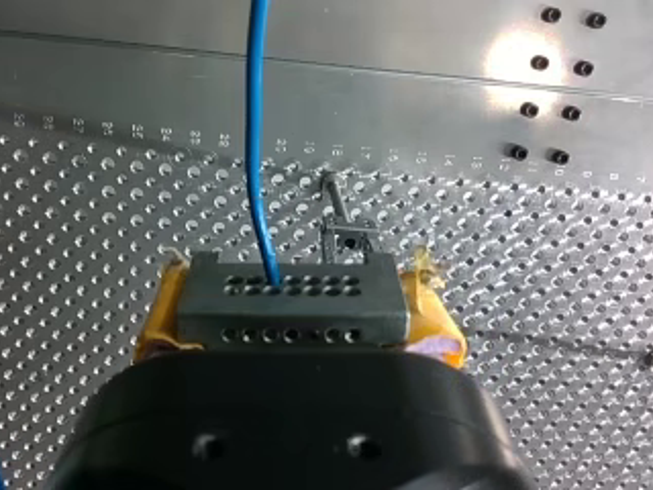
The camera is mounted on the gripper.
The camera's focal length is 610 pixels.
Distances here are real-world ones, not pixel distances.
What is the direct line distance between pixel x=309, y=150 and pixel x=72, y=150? About 16.5 centimeters apart.
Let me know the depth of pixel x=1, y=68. I'd estimate 39.3 centimeters.
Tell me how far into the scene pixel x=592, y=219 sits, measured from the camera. The camera is 46.8 centimeters from pixel x=592, y=219.
